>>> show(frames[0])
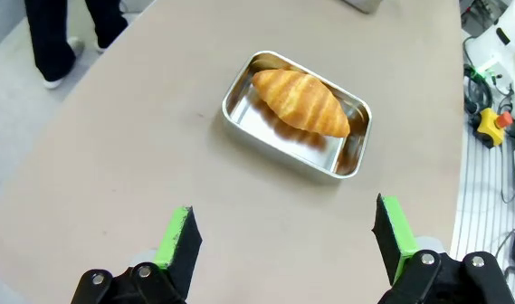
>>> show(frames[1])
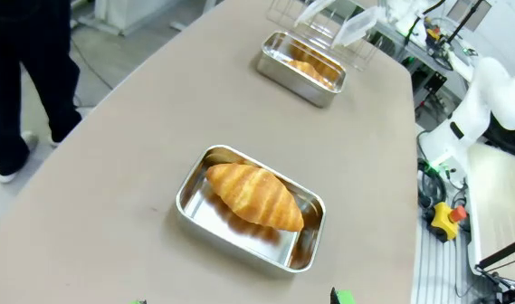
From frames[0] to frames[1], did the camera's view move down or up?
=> up
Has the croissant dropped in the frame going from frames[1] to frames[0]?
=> no
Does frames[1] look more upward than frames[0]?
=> yes
